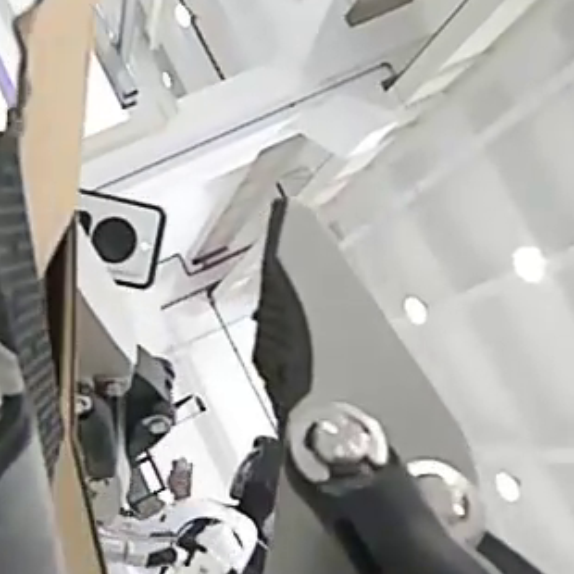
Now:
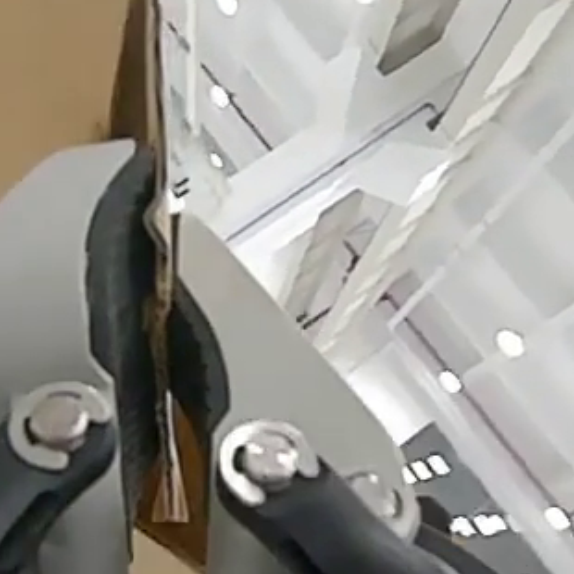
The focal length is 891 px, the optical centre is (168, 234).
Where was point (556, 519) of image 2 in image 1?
hidden
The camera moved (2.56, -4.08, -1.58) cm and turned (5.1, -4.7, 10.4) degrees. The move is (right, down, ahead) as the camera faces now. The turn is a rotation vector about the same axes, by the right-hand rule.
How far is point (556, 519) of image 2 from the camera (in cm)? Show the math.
Match in image 1: hidden, so can't triangulate
Depth ≈ 826.3 cm
